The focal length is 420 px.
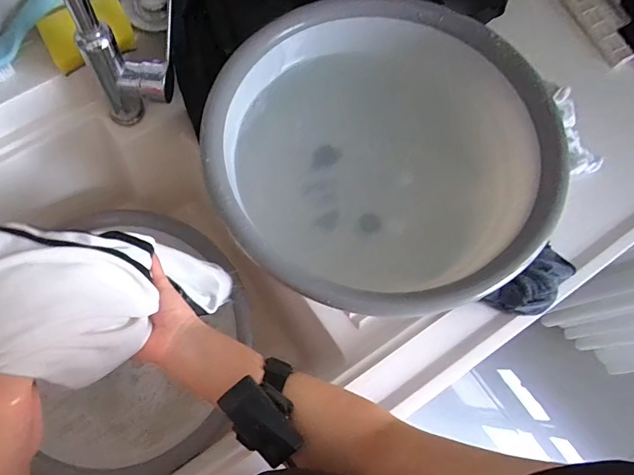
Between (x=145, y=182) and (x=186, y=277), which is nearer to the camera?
(x=186, y=277)

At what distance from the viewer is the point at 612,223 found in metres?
0.880

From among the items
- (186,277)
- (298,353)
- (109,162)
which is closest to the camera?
(186,277)

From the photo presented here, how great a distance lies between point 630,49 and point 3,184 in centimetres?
91.4

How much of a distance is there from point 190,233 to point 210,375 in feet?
0.893

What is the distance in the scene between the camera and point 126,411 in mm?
554

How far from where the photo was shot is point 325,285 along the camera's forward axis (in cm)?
40.3

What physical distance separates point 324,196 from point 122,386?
38.9 centimetres

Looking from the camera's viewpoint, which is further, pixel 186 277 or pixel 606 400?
pixel 606 400

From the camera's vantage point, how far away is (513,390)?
8.273 ft

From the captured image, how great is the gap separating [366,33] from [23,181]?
1.653 feet

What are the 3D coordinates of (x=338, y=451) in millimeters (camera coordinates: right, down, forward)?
(15, 167, 316)

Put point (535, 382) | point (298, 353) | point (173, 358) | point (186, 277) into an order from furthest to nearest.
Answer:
point (535, 382) → point (298, 353) → point (186, 277) → point (173, 358)

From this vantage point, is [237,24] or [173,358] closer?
[173,358]

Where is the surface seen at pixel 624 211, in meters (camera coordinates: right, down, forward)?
(0.548, -0.040, 0.853)

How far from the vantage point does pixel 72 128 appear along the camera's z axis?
553mm

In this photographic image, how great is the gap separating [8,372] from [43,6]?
44.6 cm

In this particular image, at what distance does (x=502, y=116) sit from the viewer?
530 millimetres

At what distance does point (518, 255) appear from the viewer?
0.435 m

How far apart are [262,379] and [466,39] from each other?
455 millimetres

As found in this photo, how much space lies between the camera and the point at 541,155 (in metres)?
0.489

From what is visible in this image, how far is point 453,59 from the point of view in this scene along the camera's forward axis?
53.5cm

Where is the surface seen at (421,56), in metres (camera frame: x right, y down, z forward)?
(0.119, -0.213, 0.545)
